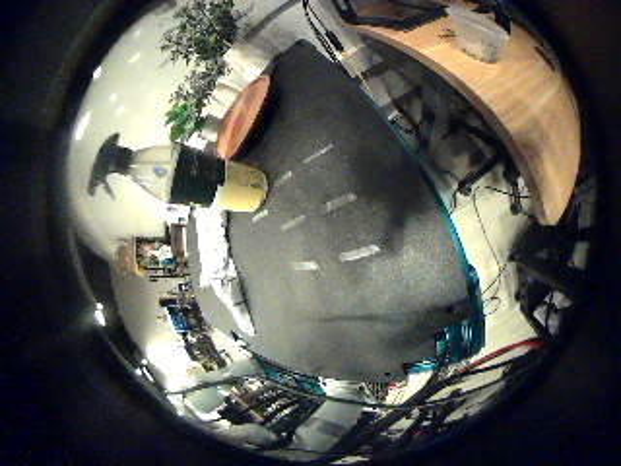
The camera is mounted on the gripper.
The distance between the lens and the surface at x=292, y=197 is 21.3 cm.
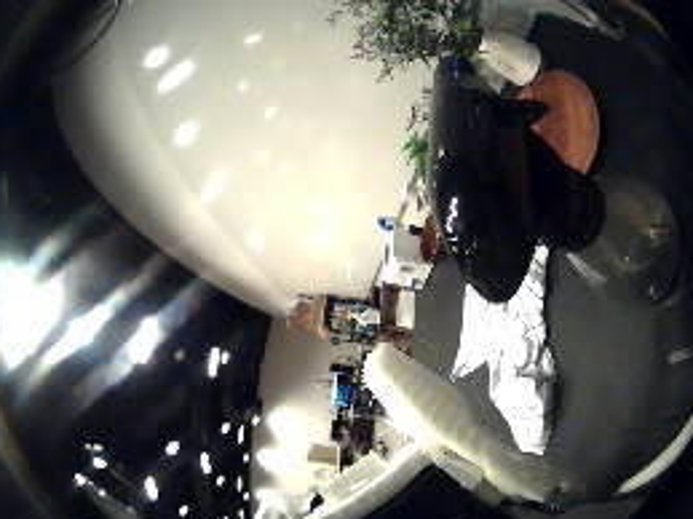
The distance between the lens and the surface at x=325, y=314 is 264.3 cm.
